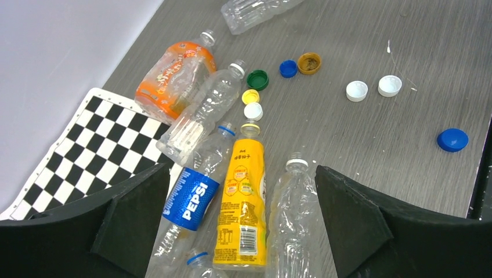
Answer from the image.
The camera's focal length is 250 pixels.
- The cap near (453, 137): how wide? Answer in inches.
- 1.3 inches
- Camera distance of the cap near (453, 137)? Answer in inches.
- 12.7 inches
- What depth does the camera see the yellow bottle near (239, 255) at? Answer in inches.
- 11.2 inches
